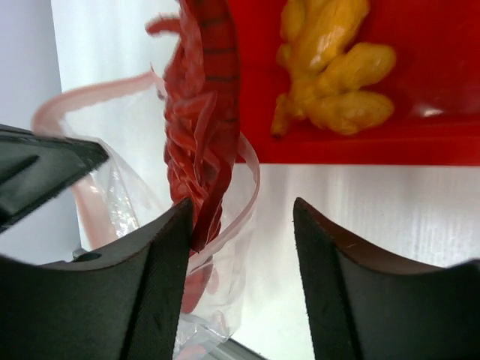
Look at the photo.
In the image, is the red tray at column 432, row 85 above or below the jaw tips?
above

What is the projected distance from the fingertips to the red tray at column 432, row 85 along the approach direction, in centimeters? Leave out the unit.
8.6

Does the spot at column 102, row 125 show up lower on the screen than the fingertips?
no

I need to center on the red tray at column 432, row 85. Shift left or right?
right

